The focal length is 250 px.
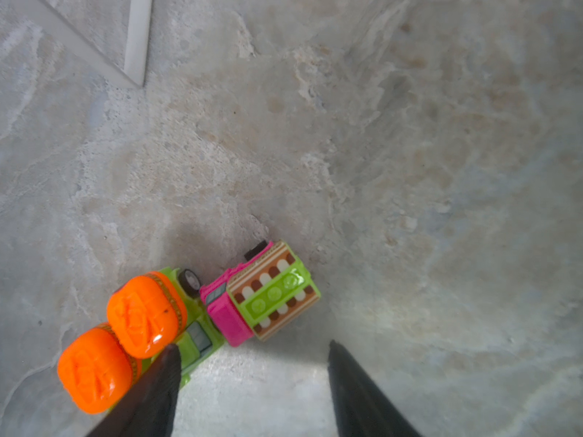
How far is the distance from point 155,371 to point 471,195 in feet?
0.491

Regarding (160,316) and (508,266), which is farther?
(508,266)

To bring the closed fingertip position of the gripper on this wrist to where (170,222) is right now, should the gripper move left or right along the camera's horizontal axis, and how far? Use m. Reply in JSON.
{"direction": "left", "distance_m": 0.050}

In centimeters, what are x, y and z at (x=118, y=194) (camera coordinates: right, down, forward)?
(-9.6, -1.2, 12.3)

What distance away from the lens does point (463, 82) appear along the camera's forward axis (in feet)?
0.429

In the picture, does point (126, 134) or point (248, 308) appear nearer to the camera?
point (248, 308)

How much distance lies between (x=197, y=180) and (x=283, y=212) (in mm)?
49

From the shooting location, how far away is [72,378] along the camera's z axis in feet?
0.281

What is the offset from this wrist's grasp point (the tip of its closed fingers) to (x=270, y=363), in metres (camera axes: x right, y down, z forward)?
(0.004, 0.019, 0.033)

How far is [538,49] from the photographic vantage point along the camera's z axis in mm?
132

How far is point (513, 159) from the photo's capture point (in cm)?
13.1

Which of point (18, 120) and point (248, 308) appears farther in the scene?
point (18, 120)

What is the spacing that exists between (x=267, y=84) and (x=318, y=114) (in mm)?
30

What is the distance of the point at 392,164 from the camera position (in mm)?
129

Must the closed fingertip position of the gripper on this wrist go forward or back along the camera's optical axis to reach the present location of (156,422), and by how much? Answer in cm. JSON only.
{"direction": "back", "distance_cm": 2.5}

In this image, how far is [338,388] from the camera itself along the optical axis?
86 mm

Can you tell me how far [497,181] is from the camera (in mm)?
131

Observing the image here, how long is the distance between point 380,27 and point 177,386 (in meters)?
0.175

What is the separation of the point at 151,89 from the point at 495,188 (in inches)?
7.04

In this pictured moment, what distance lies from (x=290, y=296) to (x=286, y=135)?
75 millimetres

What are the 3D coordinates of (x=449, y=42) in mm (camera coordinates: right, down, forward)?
(74, -79, 131)

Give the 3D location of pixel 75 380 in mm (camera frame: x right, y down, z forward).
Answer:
(-86, 61, 86)

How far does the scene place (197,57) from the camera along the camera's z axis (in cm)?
12.6

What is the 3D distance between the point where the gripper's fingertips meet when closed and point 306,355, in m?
0.043

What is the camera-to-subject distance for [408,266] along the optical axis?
129 millimetres
